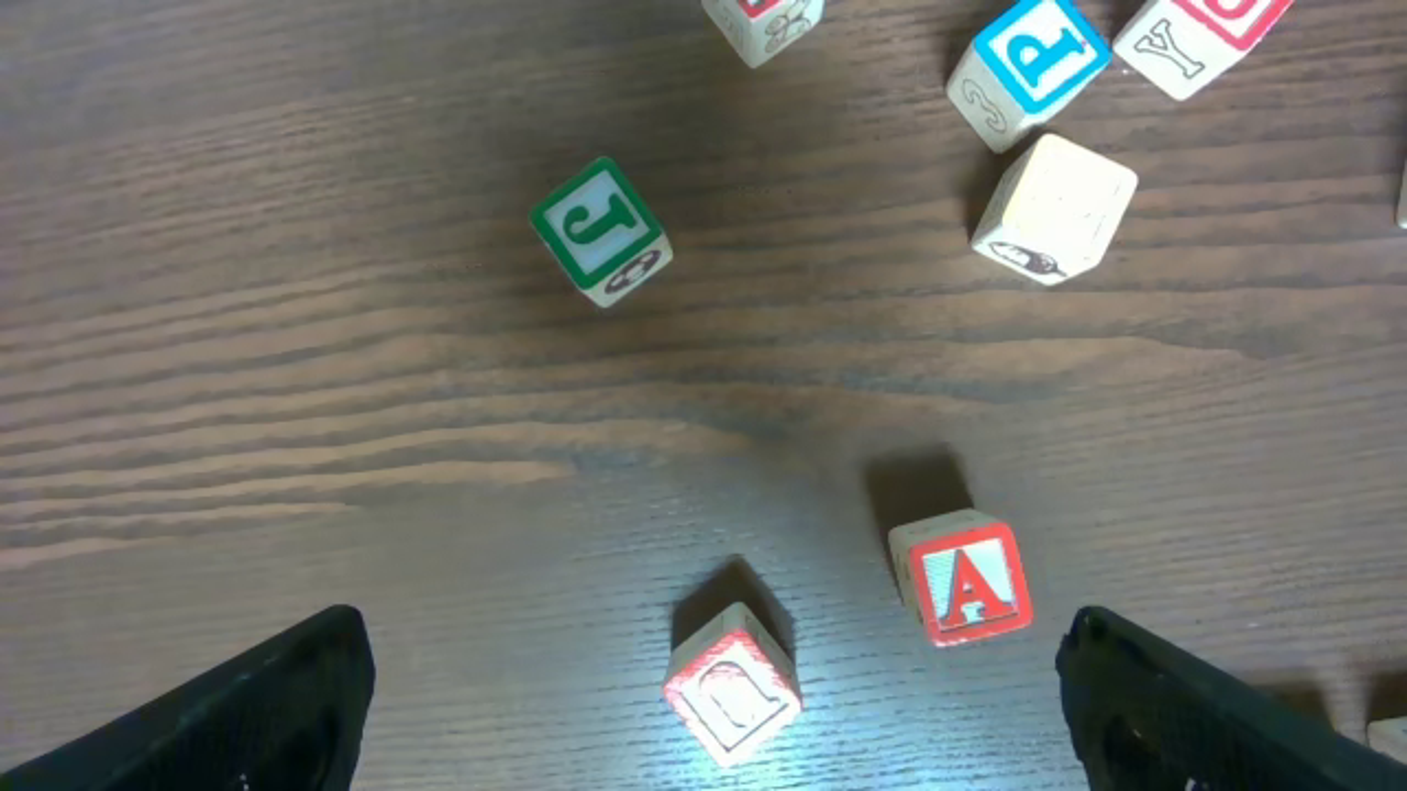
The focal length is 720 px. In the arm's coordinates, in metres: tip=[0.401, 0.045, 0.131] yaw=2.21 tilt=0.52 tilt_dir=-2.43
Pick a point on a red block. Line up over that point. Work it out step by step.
Red block: at (730, 682)
Spot straight below the gripper: (722, 529)
Error right in the image ~ 0.003 m
Error up in the image ~ -0.040 m
Image right, in the arm's axes = (cos(yaw), sin(yaw)) = (cos(2.21), sin(2.21)) = (-0.597, 0.803)
Image up, in the arm's axes = (-sin(yaw), cos(yaw)) = (-0.803, -0.597)
Move = error right * image right + error up * image up = 0.003 * (-0.597, 0.803) + (-0.040) * (-0.803, -0.597) = (0.030, 0.026) m
Target = tip + move = (0.401, 0.045) + (0.030, 0.026) = (0.431, 0.071) m
Length of the move = sqrt(0.030**2 + 0.026**2) = 0.040 m
Lined up to begin with (within 0.02 m)? 0.040 >= 0.02, so no
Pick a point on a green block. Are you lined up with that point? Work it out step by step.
Green block: at (599, 227)
Spot straight below the gripper: (722, 529)
Error right in the image ~ -0.036 m
Error up in the image ~ 0.089 m
Image right, in the arm's axes = (cos(yaw), sin(yaw)) = (cos(2.21), sin(2.21)) = (-0.597, 0.803)
Image up, in the arm's axes = (-sin(yaw), cos(yaw)) = (-0.803, -0.597)
Move = error right * image right + error up * image up = -0.036 * (-0.597, 0.803) + 0.089 * (-0.803, -0.597) = (-0.050, -0.082) m
Target = tip + move = (0.401, 0.045) + (-0.050, -0.082) = (0.351, -0.037) m
Length of the move = sqrt((-0.050)**2 + (-0.082)**2) = 0.096 m
Lined up (within 0.02 m)? 0.096 >= 0.02, so no
